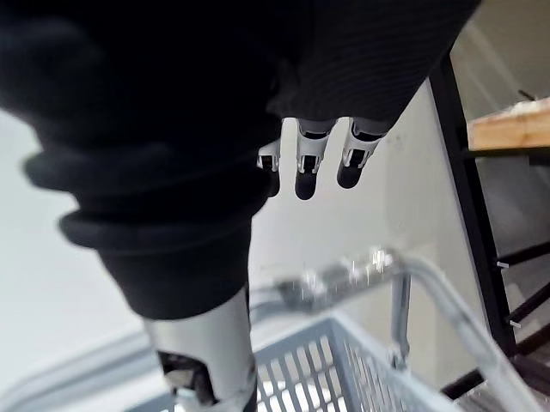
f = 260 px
Estimate how far from the lens the point at (251, 156) is. [cm] Answer: 6.6 cm
Next, the distance between the point at (251, 156) and the point at (418, 119). [cm] Answer: 75.5 cm
What's the z-distance of the point at (418, 119) from the camera, in cm? Answer: 66.8 cm
How far is the point at (246, 230) from where the picture was taken, in cm? Answer: 7.7 cm
Is the point at (311, 65) in front of the point at (381, 185), as seen from the camera? Write 1 for yes and 0 for no. Answer: 1
Please tell me whether the point at (240, 292) or the point at (434, 42) is farther from the camera. Answer: the point at (240, 292)
